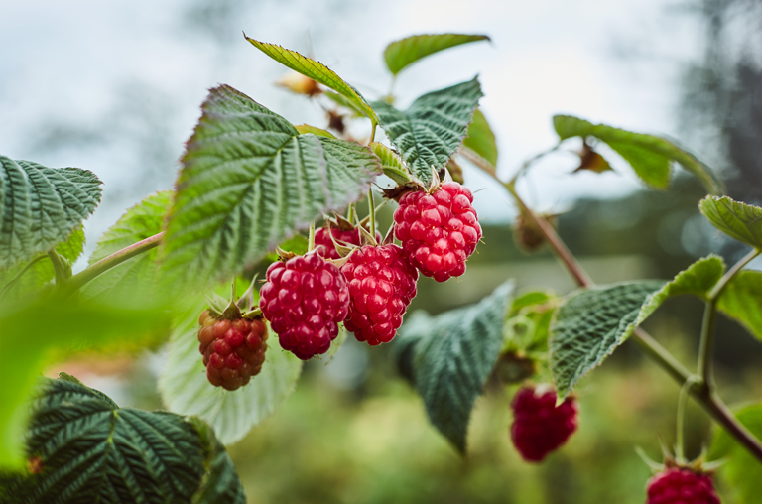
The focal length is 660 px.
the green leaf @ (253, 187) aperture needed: 4.4 centimetres.
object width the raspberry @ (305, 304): 2.0 centimetres.
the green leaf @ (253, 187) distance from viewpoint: 13.2 centimetres.
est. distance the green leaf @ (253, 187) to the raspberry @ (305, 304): 2.8 centimetres.
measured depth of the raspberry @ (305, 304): 14.3 centimetres.
